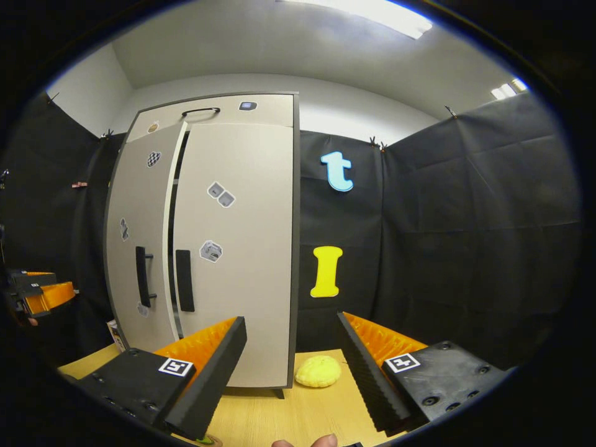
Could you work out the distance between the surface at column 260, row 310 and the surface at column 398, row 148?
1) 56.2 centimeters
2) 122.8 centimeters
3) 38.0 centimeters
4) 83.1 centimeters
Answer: 2
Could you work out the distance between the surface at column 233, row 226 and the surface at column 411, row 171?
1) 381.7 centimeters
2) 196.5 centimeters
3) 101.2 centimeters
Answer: 3
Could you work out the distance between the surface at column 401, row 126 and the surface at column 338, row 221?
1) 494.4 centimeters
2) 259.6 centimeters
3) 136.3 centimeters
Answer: 2
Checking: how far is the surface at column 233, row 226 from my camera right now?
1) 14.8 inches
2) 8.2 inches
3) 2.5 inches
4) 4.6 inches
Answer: 1
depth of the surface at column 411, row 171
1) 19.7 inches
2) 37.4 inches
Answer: 2
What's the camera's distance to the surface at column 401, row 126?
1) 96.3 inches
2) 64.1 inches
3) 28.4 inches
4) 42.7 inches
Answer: 1
